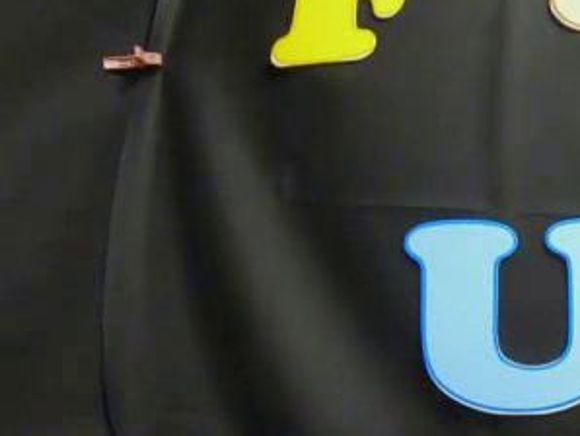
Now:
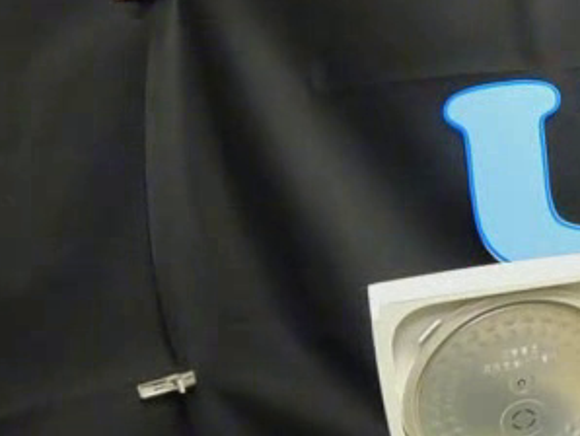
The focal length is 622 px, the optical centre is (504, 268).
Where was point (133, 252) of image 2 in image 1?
[84, 327]
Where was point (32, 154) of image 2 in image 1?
[3, 216]
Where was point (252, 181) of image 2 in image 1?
[209, 277]
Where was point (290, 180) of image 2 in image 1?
[247, 282]
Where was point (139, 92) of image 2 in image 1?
[113, 168]
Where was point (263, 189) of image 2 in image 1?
[219, 286]
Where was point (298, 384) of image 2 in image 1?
out of view
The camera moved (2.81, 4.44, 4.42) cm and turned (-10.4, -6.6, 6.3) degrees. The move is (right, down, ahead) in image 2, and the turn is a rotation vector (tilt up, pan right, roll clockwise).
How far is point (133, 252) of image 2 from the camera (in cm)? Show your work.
In image 1: (84, 327)
Lens distortion: too large to triangulate
Depth: about 84.1 cm
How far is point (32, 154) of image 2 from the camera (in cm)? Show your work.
In image 1: (3, 216)
Lens distortion: too large to triangulate
Depth: about 66.2 cm
